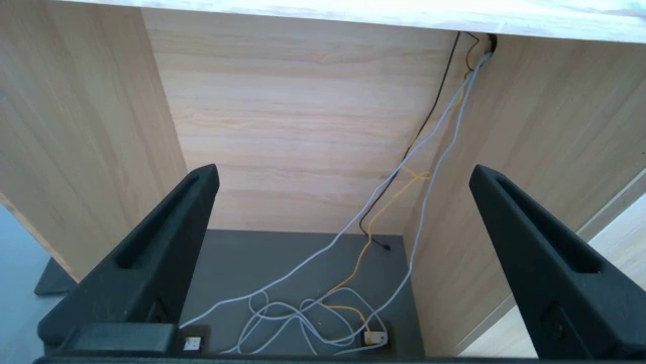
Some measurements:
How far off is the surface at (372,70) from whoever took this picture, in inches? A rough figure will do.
The camera is 32 in from the surface at (372,70).

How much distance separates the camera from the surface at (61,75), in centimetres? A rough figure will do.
Somewhere near 51 cm.

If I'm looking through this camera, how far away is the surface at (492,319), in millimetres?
It's about 713 mm away.

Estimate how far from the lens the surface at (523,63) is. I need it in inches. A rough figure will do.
Somewhere near 25 in.

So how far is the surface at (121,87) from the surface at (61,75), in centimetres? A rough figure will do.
My estimate is 15 cm.

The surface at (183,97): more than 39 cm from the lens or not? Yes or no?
yes

